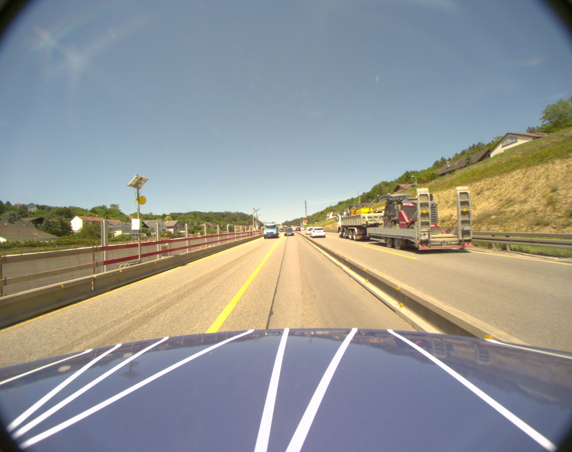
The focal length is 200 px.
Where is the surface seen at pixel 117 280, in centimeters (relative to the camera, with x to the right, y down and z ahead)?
(-493, 152, 583)

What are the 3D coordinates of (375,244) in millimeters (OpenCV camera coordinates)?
(6936, 1302, 15792)

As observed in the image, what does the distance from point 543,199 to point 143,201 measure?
23.3m

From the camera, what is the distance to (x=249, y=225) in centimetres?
5753

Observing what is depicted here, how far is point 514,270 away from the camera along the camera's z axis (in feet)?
21.3

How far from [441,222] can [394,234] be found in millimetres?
3342

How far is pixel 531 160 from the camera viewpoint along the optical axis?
1881cm

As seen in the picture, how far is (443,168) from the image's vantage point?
231ft

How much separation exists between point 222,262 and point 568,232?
1771cm

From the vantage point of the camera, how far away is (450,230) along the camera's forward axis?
9.43 metres

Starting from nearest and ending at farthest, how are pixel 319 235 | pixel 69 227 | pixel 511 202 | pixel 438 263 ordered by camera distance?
pixel 438 263
pixel 511 202
pixel 319 235
pixel 69 227

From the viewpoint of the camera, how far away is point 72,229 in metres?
69.0

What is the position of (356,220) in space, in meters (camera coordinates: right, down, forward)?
(6.37, -0.69, 18.33)

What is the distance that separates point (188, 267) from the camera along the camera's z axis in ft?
30.1

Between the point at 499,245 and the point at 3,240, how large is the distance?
8463 cm

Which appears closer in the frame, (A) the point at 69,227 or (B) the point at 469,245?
(B) the point at 469,245

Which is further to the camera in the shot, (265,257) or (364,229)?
(364,229)

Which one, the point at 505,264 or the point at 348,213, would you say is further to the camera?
the point at 348,213

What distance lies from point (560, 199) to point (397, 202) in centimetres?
1030

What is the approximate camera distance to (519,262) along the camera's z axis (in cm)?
759

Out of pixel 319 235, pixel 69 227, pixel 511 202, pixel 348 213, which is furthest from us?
pixel 69 227

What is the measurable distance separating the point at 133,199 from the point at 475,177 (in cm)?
3233

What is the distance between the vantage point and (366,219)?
52.2ft
